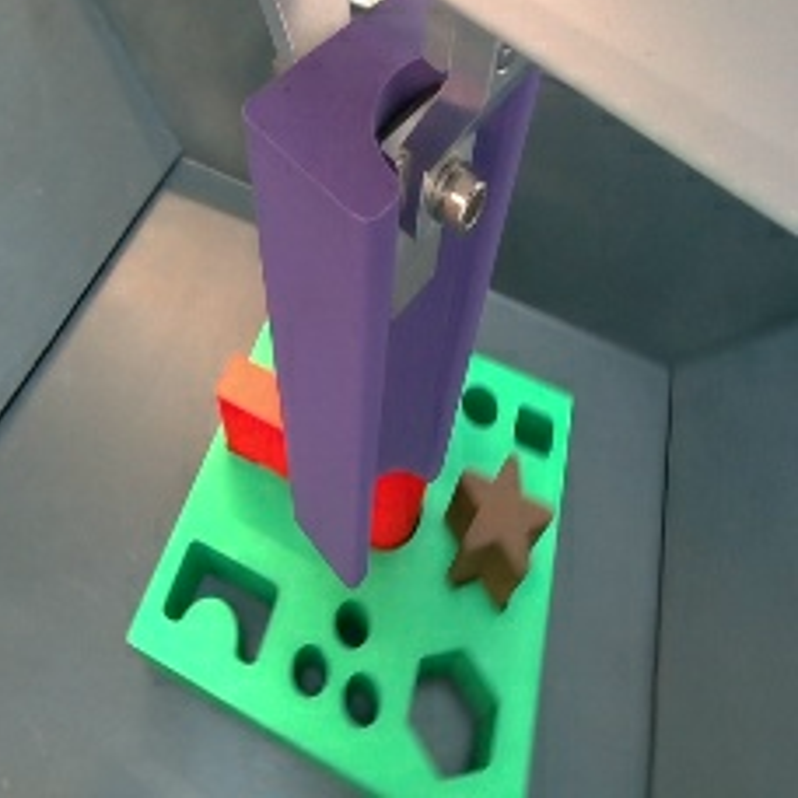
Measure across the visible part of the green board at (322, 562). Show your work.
Real size ≈ 23.9 cm
Endpoints: (169, 544), (551, 591)
Size in pixels = √((551 − 169)² + (591 − 544)²) = 385 px
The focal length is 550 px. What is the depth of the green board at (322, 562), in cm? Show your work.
Depth = focal length × real size ÷ size in pixels = 550 × 23.9 ÷ 385 = 34.1 cm
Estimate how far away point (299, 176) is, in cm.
11.1
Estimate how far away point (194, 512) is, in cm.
35.1
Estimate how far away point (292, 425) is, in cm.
18.2
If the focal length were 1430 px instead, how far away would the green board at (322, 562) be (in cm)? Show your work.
Depth = focal length × real size ÷ size in pixels = 1430 × 23.9 ÷ 385 = 88.8 cm
